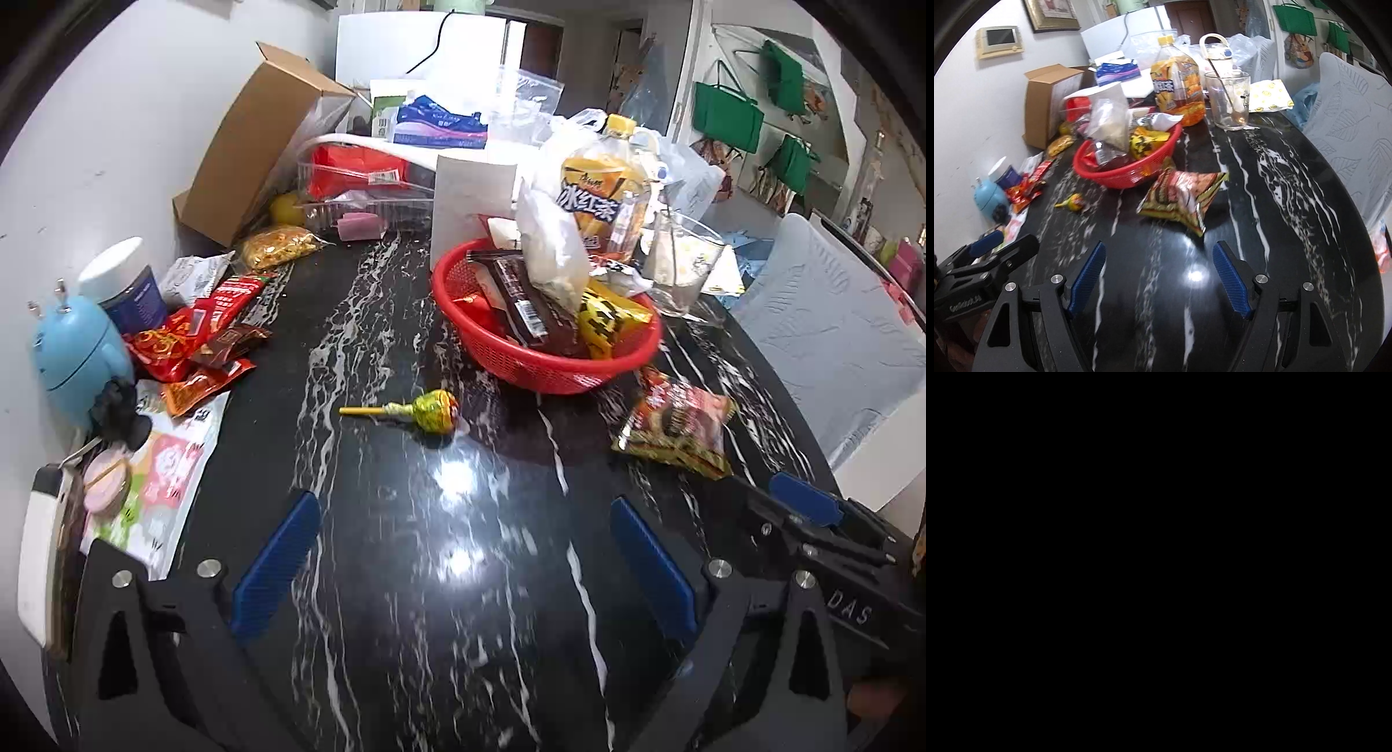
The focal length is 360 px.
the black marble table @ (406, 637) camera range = 14.3cm.
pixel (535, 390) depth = 24.3cm.
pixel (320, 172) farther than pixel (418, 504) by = 16.6cm.
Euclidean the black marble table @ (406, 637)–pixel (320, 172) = 47.4cm.
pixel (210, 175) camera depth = 28.0cm.
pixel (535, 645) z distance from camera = 14.4cm.
